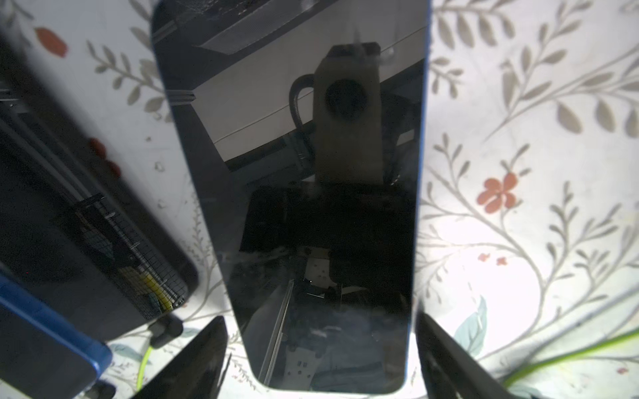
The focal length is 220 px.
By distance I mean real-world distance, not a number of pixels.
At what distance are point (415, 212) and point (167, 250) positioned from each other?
99 mm

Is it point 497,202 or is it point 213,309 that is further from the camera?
point 213,309

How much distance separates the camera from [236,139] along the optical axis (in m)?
0.07

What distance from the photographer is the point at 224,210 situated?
85 millimetres

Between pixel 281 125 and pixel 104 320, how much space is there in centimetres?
12.6

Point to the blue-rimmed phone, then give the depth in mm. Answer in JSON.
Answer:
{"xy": [294, 173], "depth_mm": 76}

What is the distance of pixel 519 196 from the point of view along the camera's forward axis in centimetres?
7.3

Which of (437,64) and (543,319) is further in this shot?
(543,319)

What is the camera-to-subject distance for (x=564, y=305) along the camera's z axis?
0.09 meters

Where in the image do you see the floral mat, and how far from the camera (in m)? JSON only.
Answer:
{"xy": [518, 242], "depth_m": 0.079}

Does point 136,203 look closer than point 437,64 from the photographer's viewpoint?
No

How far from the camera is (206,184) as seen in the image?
0.08m

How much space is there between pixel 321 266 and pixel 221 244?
0.04m

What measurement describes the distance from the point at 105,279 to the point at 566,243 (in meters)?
0.18

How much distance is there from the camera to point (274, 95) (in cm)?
6.8

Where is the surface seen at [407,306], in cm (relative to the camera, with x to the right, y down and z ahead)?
(3.6, 4.0, 9.0)

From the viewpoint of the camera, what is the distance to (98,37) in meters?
0.07

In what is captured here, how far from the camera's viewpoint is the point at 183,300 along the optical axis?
0.10 meters

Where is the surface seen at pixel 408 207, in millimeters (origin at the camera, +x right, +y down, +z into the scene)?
(31, 3, 77)
